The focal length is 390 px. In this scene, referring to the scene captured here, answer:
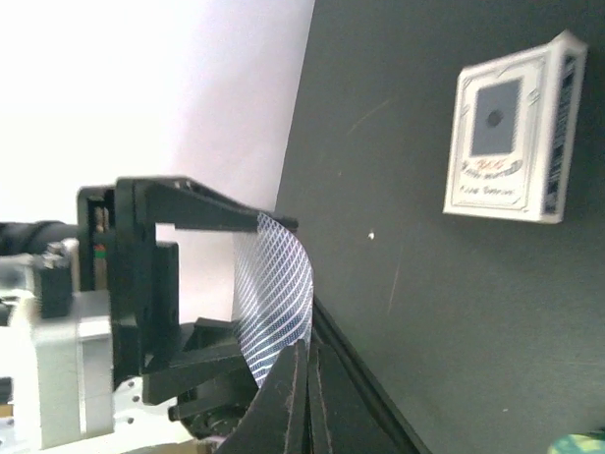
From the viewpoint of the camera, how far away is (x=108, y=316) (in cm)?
12.4

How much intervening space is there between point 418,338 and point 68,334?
0.246m

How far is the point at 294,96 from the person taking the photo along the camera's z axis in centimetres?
60.7

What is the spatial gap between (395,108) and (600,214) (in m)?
0.187

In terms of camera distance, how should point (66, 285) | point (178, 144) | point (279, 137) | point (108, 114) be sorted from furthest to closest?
point (279, 137) > point (178, 144) > point (108, 114) > point (66, 285)

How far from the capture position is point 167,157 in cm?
58.0

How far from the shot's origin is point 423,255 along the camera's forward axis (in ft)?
0.960

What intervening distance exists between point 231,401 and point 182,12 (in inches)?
19.06

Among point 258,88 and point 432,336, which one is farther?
point 258,88

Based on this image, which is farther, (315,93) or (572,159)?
(315,93)

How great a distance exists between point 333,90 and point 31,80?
38.5cm

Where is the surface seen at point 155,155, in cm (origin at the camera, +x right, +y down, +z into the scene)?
(-22.0, -10.7, 57.3)

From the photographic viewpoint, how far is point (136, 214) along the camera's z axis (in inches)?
6.84

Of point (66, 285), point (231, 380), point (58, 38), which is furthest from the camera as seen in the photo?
point (58, 38)

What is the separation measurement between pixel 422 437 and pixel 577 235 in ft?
0.605

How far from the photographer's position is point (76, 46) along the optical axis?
1.589 feet

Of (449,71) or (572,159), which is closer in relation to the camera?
(572,159)

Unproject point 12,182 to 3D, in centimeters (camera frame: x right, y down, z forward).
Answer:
(-40.3, -6.2, 52.2)

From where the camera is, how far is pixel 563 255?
0.198 metres

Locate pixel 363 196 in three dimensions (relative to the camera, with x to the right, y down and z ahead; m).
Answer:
(0.059, -0.030, 0.370)

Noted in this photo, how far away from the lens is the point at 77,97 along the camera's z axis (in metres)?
0.507

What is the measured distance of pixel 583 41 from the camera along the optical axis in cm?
19.5

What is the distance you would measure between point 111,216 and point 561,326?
230 millimetres
